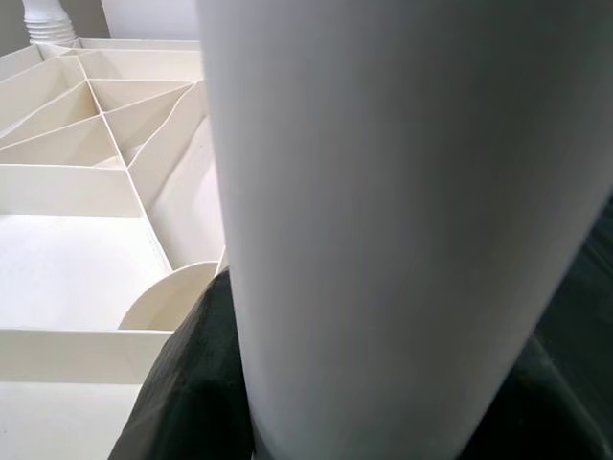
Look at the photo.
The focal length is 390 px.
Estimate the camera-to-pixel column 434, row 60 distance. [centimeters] 3.9
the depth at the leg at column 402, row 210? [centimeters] 4.7
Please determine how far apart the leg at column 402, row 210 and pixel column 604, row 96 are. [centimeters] 2.4
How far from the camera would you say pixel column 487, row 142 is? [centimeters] 4.2
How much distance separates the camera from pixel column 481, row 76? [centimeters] 3.9
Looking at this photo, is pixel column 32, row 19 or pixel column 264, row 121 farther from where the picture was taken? pixel column 32, row 19
